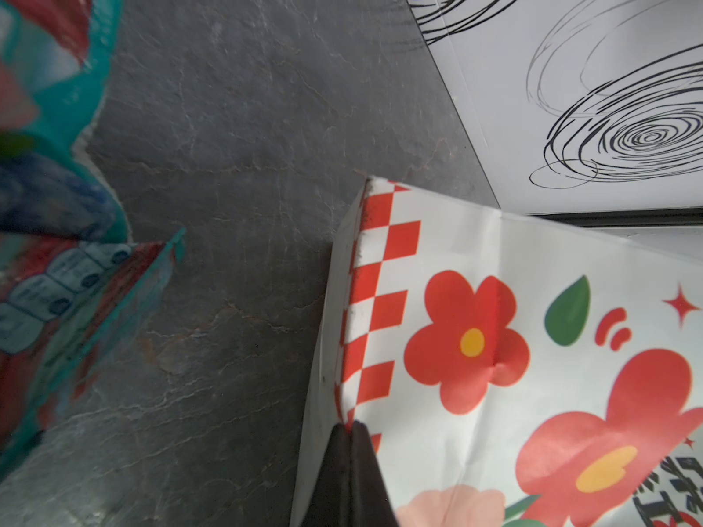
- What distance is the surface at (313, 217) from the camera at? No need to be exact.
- 19 cm
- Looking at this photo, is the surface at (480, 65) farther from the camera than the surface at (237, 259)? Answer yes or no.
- yes
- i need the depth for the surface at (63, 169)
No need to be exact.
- 6 cm
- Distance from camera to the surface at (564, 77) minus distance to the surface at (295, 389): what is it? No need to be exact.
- 22 cm
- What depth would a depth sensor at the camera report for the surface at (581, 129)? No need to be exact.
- 48 cm
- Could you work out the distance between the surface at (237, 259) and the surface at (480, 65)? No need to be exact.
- 41 cm
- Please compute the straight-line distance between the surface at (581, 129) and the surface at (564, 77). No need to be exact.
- 13 cm
